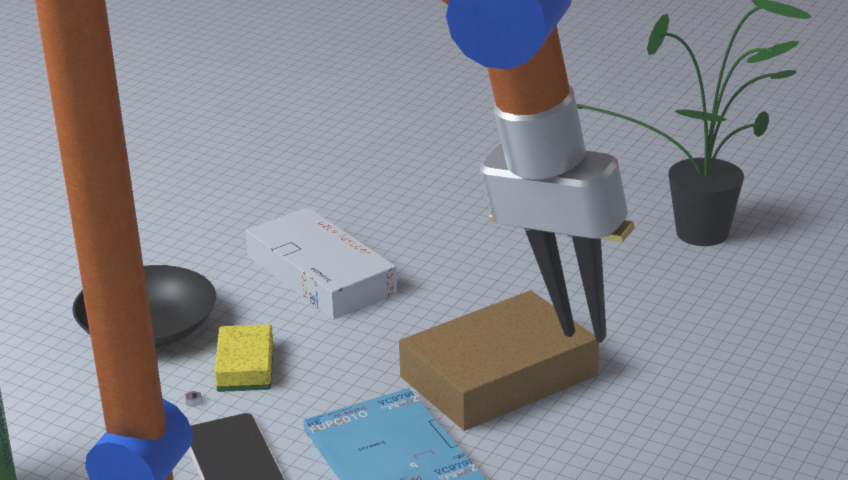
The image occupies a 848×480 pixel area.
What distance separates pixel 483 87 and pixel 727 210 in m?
0.541

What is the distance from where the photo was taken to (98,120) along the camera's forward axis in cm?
126.7

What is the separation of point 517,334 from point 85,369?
0.466 metres

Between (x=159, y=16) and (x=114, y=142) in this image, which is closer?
(x=114, y=142)

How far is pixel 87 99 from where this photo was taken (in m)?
1.255

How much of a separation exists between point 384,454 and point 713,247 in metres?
0.562

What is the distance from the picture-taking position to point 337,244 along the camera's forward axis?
1.992m

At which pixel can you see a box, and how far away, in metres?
(497,359), 1.757 metres

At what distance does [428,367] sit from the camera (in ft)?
5.759

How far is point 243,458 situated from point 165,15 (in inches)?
46.90

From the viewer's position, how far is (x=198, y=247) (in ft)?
6.787

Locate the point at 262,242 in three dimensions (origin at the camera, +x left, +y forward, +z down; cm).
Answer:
(18.8, 200.2, 0.3)

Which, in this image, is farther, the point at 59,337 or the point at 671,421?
the point at 59,337

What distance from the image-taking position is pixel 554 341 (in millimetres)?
1783

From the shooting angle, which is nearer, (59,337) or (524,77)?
(524,77)

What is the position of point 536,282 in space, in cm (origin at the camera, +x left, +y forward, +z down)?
(-13.0, 197.9, 4.9)

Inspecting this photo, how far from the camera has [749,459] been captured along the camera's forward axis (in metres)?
1.680

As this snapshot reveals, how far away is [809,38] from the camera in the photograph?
2.566 m
